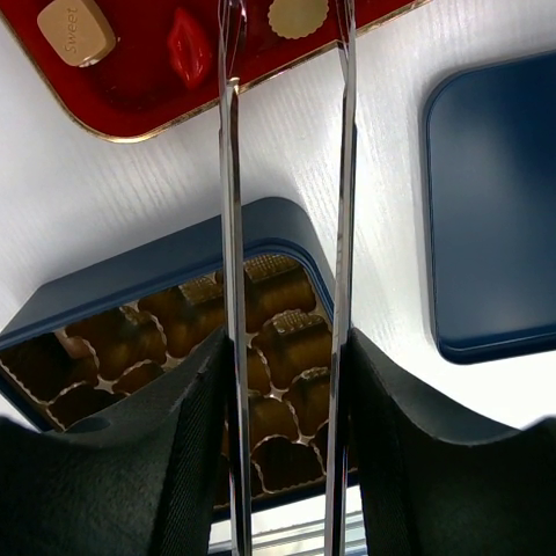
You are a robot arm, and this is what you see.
- Relative to my gripper, is the red tray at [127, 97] on the left or the right?
= left
- Along the line the hand is pointing, how far ahead of the fingertips does the tan round lie in millimeters? Digits only.
= 127
- sideways offset the tan round vs gripper
(Unit: millimeters) Digits only. Positive means right.
= 2
- How far does the hand need to go straight ahead to be even with the red tray in millimeters? Digits only.
= 128
